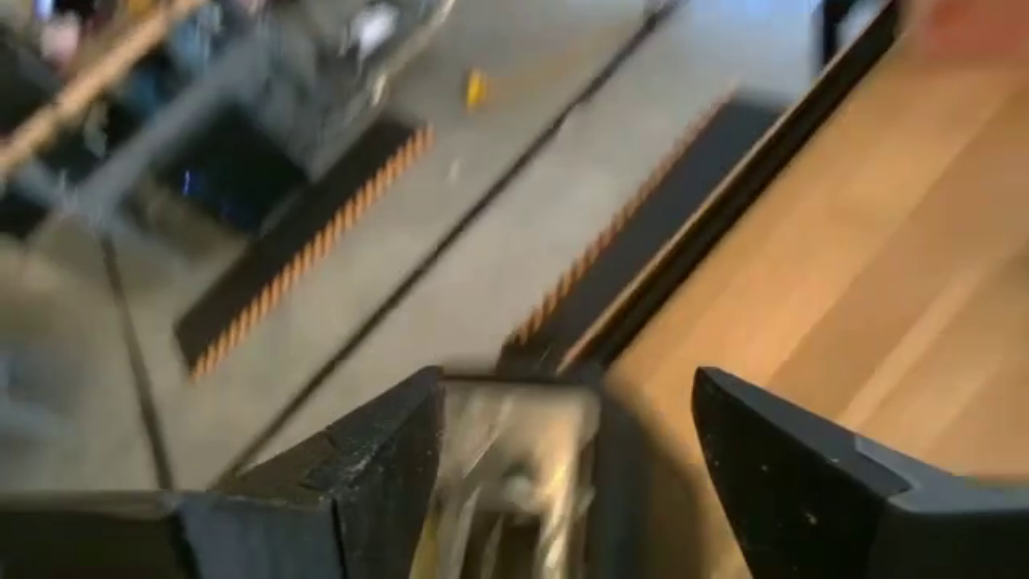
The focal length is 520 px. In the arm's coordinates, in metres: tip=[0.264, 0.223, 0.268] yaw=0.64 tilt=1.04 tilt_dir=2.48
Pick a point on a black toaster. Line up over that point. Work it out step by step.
Black toaster: at (512, 467)
Where the gripper would land: (730, 572)
Error right in the picture ≈ -0.061 m
Error up in the picture ≈ 0.020 m
Picture right, in the arm's axes = (cos(yaw), sin(yaw)) = (cos(0.64), sin(0.64)) = (0.802, 0.597)
Picture up, in the arm's axes = (-sin(yaw), cos(yaw)) = (-0.597, 0.802)
Move = error right × picture right + error up × picture up = -0.061 × (0.802, 0.597) + 0.020 × (-0.597, 0.802) = (-0.061, -0.020) m
Goal = tip + move = (0.264, 0.223) + (-0.061, -0.020) = (0.203, 0.203) m
Length of the move = √((-0.061)² + (-0.020)²) = 0.064 m
Lined up already (within 0.02 m)? 0.064 ≥ 0.02, so no
